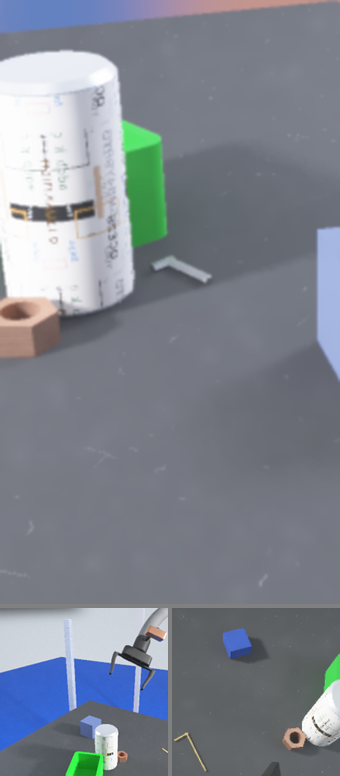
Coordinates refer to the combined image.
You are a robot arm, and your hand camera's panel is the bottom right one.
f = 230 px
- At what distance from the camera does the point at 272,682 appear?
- Approximately 42.2 cm.
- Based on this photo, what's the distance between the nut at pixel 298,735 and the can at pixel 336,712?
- Approximately 11.2 cm.
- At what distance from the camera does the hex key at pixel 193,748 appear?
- Approximately 34.9 cm.
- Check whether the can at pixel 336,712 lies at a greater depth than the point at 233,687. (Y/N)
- N.
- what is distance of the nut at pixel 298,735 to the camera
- Approximately 36.9 cm.
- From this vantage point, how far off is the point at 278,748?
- Approximately 36.4 cm.
